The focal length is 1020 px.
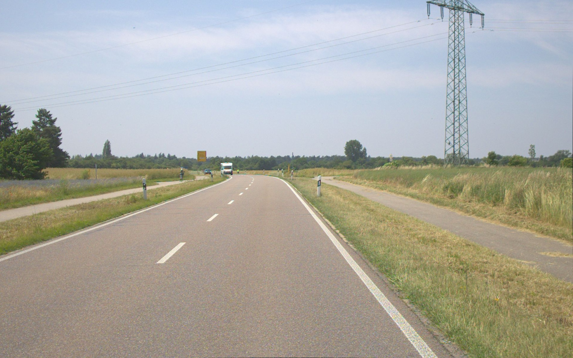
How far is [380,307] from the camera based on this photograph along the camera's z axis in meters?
10.9

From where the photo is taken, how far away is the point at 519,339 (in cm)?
838

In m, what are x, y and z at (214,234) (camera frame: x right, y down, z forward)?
(-1.54, 1.27, 22.36)

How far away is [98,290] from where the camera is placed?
12.4m

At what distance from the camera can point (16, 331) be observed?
31.1ft

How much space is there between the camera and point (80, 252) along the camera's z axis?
1815 centimetres

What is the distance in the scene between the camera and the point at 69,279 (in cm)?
1377

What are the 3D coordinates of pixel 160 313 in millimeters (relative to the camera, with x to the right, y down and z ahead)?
(-1269, 1398, 10413)

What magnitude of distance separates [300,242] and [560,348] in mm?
11757

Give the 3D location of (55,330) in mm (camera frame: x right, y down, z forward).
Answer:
(-2095, 1414, 9368)

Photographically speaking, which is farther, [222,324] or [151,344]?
[222,324]

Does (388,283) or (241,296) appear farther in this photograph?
(388,283)

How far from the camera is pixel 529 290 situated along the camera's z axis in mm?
13299

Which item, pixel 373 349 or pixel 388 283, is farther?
pixel 388 283

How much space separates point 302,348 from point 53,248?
12.1m

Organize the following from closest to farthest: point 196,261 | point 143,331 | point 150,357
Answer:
point 150,357, point 143,331, point 196,261

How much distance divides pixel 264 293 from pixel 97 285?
2.34 metres

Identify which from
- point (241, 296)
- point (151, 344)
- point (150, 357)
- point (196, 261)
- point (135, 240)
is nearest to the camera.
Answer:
point (150, 357)

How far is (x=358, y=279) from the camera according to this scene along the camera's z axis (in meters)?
13.5

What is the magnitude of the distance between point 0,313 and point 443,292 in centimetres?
492

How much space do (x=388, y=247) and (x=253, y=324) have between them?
8182 millimetres

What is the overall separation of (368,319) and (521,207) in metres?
24.3

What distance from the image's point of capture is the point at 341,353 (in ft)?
27.0
